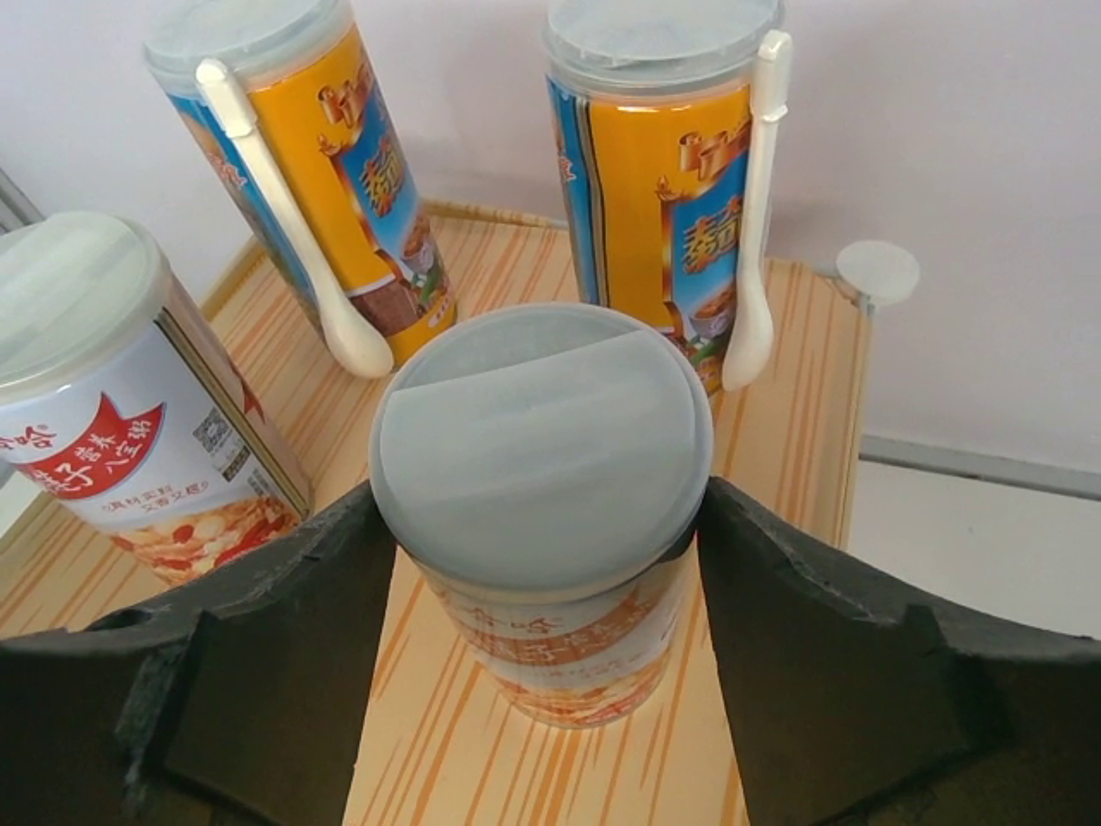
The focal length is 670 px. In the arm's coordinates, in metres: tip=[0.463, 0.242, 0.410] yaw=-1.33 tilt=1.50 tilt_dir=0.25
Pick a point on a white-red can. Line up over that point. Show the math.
White-red can: at (541, 439)
Where the gripper would land: (547, 488)
Offset right in the image ≈ 0.001 m
Offset up in the image ≈ -0.002 m
Image right, in the arm's axes = (cos(yaw), sin(yaw)) = (cos(-1.33), sin(-1.33)) = (0.238, -0.971)
Image up, in the arm's axes = (-sin(yaw), cos(yaw)) = (0.971, 0.238)
Move = offset right × image right + offset up × image up = 0.001 × (0.238, -0.971) + (-0.002) × (0.971, 0.238) = (-0.002, -0.001) m
New position = tip + move = (0.463, 0.242) + (-0.002, -0.001) = (0.461, 0.241) m
Distance to move = √((-0.002)² + (-0.001)²) = 0.002 m
Already lined up (within 0.02 m)? 0.002 < 0.02, so yes
